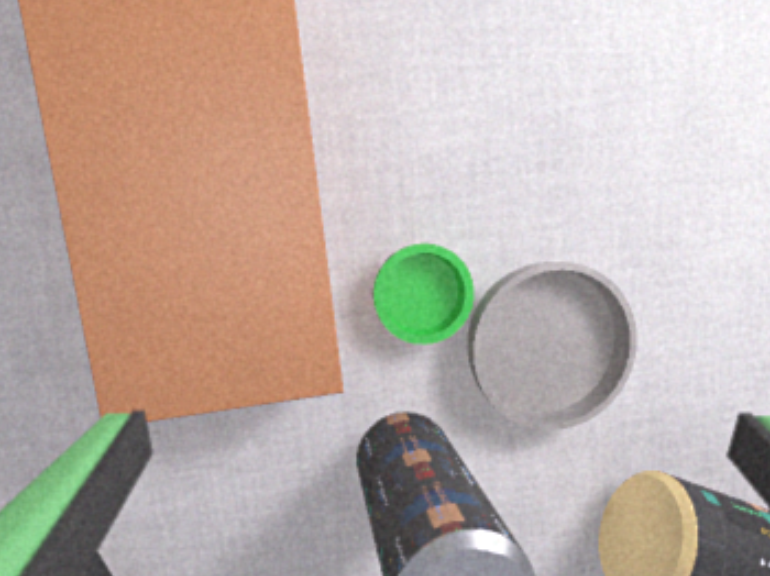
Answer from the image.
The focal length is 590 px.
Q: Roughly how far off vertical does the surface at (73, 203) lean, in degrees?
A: Approx. 90°
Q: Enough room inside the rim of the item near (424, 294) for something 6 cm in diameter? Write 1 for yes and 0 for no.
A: 0
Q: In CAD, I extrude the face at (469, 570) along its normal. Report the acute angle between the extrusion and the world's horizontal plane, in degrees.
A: Approx. 90°
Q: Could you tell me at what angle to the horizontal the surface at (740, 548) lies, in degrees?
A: Approx. 34°
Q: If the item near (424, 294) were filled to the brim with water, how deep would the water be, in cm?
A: Approx. 1 cm
